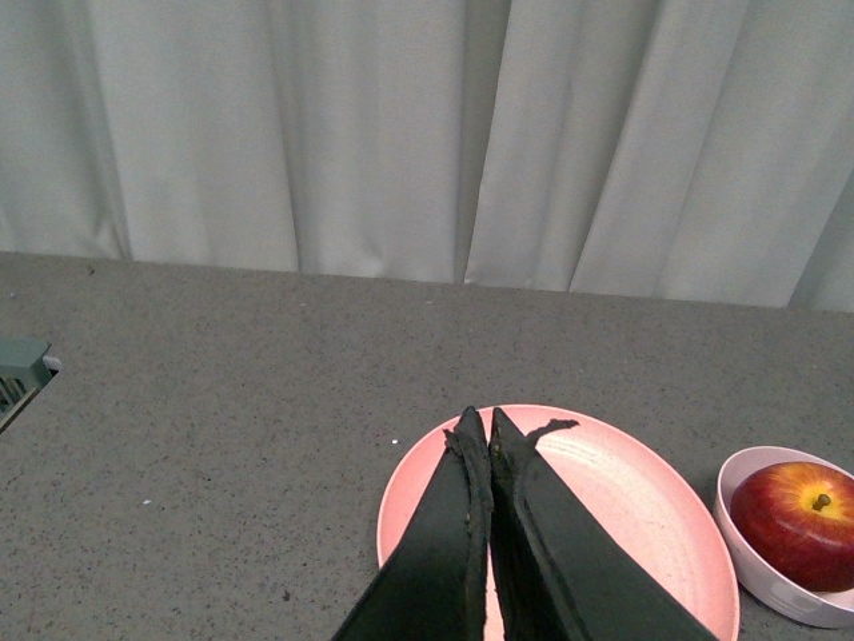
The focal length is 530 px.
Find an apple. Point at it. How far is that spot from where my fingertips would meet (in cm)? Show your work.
Where the fingertips would meet: at (480, 425), depth ≈ 10.2 cm
Apple: at (790, 508), depth ≈ 32.4 cm
Forward = object depth - fingertip depth = 32.4 - 10.2 = 22.2 cm
Right of the fingertips ≈ 21.4 cm
Down from the fingertips ≈ 9.2 cm
Distance = sqrt(forward^2 + right^2 + down^2) = sqrt(22.2^2 + 21.4^2 + 9.2^2) = 32.2 cm
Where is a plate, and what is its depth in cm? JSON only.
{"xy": [638, 497], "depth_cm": 39.0}
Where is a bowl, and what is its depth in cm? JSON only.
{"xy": [814, 608], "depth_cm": 31.3}
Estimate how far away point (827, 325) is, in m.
0.624
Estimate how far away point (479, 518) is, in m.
0.071
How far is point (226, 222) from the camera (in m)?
0.610
